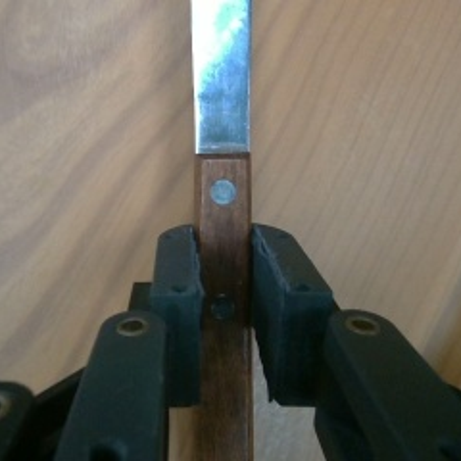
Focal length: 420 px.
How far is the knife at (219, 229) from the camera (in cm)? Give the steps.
Real span ≈ 1.2 cm
Endpoints: (197, 229), (251, 229)
Span in pixels = 251 - 197 = 54 px
Depth = focal length × real span / span in pixels = 420 × 1.2 / 54 = 9.3 cm
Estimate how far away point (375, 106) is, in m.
0.122
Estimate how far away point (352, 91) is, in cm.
12.2
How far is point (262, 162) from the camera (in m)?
0.119
